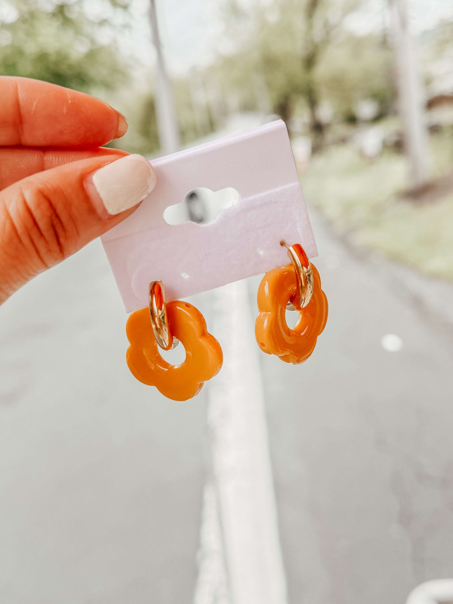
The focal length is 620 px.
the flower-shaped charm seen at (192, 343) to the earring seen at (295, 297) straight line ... 3cm
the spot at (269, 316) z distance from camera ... 16cm
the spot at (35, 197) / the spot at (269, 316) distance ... 7cm
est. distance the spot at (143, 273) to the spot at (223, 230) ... 2cm
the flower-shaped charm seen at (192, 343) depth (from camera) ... 16cm
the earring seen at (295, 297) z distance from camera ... 16cm
